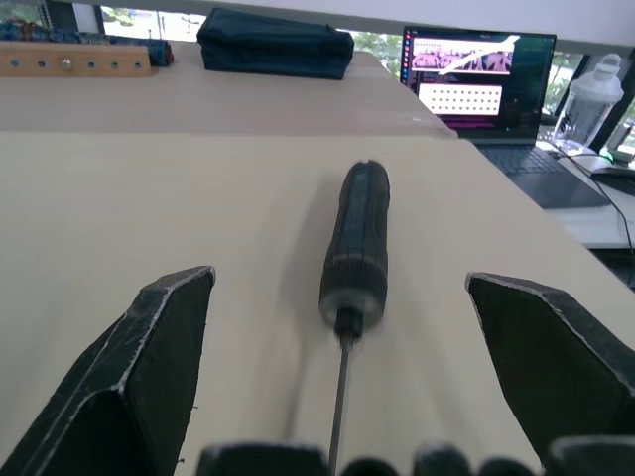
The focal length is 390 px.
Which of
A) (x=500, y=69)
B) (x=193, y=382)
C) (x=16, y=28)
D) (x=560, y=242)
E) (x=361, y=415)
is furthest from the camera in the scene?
(x=500, y=69)

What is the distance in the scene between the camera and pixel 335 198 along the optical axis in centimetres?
30.9

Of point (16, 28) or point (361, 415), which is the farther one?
point (16, 28)

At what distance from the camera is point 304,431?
6.43 inches

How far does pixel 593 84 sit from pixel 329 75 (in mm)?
634

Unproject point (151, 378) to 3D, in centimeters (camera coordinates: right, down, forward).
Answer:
(-2.8, 2.4, 6.4)

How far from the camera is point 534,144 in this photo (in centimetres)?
83.7

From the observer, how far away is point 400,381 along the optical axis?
0.185 meters

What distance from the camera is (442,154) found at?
40.3 centimetres

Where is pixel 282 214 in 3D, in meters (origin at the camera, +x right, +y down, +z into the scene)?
(-0.027, -0.015, 0.287)

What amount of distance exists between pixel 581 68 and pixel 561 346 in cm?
121.3

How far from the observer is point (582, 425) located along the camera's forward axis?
64 mm

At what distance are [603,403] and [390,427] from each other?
12.1 centimetres

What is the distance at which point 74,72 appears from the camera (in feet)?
1.615

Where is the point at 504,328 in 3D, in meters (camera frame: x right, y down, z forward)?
(0.042, 0.021, 0.086)

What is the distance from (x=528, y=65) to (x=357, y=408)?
88.0cm

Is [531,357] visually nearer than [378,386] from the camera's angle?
Yes

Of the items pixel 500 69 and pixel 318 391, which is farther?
pixel 500 69

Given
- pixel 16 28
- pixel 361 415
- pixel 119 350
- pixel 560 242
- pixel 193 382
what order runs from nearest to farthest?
pixel 119 350 → pixel 193 382 → pixel 361 415 → pixel 560 242 → pixel 16 28

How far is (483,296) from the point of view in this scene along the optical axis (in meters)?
0.095

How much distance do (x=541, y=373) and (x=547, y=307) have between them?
0.043 ft

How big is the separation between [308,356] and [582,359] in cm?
14.4

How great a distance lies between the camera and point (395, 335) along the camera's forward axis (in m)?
0.206
